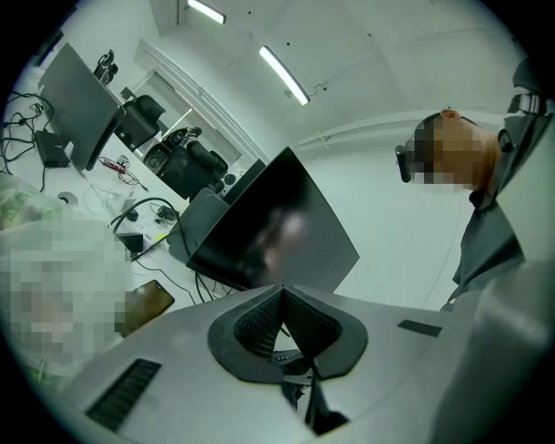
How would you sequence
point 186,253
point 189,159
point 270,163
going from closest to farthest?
point 270,163 → point 186,253 → point 189,159

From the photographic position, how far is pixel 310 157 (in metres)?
3.010

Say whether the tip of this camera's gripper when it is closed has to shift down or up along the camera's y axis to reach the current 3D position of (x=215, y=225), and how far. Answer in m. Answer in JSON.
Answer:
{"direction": "up", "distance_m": 0.045}

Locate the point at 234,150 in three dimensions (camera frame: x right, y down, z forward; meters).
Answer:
(-1.102, -1.787, 2.977)

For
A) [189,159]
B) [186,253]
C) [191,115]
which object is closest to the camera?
[186,253]

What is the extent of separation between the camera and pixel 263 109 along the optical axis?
7.922 feet

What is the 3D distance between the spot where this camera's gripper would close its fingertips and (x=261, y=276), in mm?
262

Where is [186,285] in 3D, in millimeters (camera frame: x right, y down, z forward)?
(-265, 186, 308)

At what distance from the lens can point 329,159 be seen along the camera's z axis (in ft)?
7.680

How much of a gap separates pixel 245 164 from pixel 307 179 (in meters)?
3.202

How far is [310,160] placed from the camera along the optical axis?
2880 millimetres

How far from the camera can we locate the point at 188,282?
326mm

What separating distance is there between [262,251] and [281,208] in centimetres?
12.0

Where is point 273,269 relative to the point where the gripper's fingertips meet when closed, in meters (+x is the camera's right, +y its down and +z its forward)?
(-0.021, 0.083, 0.247)

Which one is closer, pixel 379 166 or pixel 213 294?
pixel 213 294

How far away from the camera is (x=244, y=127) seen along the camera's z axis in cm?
244.7

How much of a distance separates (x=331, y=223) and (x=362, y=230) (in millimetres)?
935

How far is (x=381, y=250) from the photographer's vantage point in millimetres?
882

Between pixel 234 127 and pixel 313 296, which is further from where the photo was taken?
pixel 234 127

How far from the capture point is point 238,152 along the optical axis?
3018mm

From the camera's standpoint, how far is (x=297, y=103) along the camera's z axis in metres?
2.163

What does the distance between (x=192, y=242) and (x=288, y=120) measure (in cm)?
333.9

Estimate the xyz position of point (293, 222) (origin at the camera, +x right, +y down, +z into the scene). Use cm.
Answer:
(4.0, 0.3, 34.2)

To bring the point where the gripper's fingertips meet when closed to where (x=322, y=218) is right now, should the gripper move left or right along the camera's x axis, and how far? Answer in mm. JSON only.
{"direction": "right", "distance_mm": 125}

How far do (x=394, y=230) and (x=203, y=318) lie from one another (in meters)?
1.318

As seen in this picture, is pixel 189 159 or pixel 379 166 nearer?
pixel 189 159

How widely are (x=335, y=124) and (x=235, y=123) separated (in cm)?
206.6
